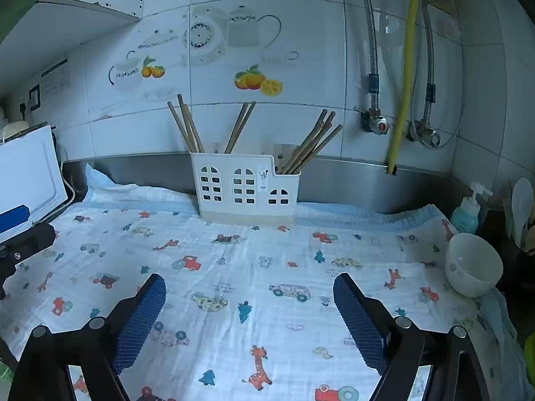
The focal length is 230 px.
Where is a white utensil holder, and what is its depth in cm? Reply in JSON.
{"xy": [239, 190], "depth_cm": 40.4}
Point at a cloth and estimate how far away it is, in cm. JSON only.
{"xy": [249, 354], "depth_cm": 21.4}
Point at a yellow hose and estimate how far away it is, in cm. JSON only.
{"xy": [404, 99], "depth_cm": 34.5}
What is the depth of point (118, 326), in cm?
6.4
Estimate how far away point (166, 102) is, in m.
0.455
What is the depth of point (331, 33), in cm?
33.2
